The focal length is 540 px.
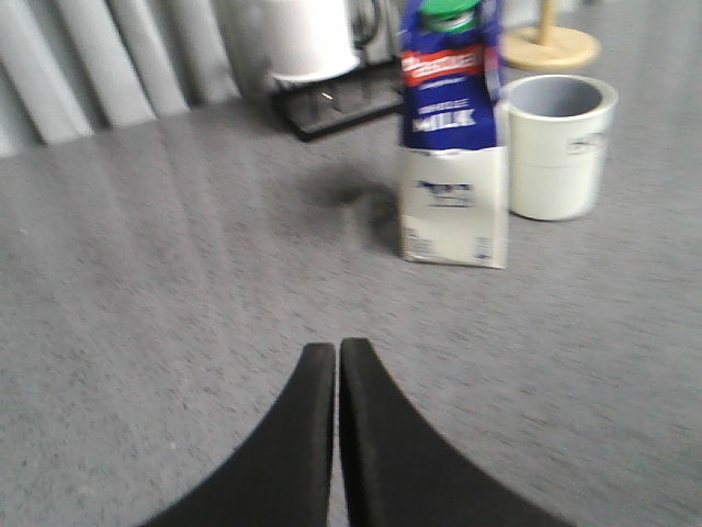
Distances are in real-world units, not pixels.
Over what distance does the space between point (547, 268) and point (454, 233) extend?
0.077 metres

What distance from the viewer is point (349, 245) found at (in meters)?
0.465

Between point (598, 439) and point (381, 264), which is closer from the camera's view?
point (598, 439)

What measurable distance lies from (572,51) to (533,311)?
1.457 feet

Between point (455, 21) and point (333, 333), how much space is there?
0.724 ft

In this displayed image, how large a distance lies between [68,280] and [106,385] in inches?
5.58

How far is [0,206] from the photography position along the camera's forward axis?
58.6cm

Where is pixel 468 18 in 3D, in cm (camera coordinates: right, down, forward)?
(6.9, -13.0, 32.0)

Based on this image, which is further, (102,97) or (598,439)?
(102,97)

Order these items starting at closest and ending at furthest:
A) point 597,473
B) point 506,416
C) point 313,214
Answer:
point 597,473
point 506,416
point 313,214

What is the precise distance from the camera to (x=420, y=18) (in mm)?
324

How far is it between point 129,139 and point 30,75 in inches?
5.23

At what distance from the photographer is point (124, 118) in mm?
716

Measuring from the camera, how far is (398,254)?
1.473 ft

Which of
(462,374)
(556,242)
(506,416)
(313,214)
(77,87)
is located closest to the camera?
(506,416)

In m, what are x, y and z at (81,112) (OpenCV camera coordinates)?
(-0.352, -0.165, 0.707)

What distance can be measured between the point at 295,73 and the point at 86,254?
273mm

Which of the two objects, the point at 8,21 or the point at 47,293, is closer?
the point at 47,293

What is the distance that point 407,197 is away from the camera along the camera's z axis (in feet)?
1.309

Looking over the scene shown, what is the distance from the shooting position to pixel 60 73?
67.4 centimetres

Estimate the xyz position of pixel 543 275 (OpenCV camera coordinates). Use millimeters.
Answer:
(145, 27, 409)

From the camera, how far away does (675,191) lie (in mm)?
451

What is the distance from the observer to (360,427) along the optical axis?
8.0 cm
